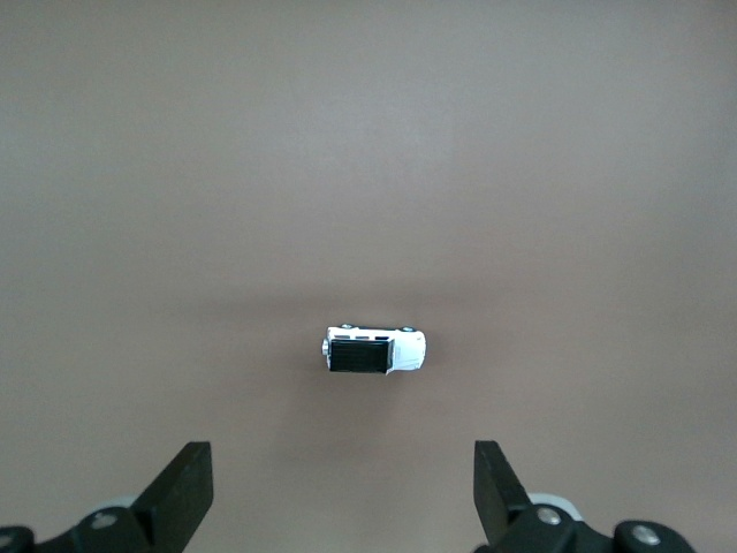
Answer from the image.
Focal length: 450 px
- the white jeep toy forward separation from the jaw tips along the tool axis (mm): 377
